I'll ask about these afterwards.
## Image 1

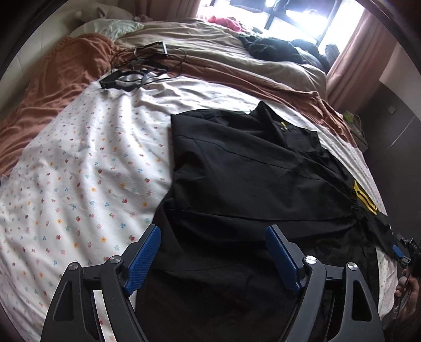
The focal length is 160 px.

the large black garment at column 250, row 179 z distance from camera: 0.263 m
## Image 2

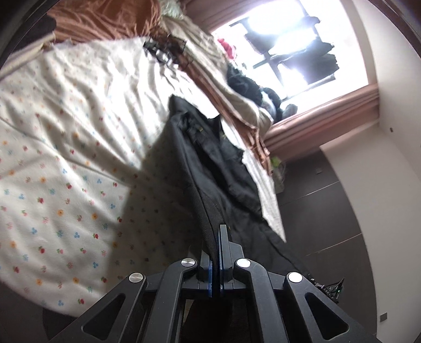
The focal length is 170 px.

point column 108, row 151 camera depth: 0.226 m
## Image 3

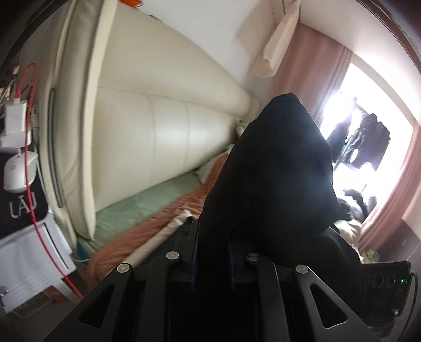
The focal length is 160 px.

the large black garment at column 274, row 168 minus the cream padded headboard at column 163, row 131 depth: -0.449 m
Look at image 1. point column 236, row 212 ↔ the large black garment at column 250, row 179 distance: 0.073 m
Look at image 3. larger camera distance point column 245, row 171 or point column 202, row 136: Point column 202, row 136
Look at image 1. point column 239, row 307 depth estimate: 0.150 m
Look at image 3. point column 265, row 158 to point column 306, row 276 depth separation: 0.040 m
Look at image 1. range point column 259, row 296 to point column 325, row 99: 1.212 m
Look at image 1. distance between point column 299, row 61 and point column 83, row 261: 1.348 m
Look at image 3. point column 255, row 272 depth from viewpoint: 0.066 m
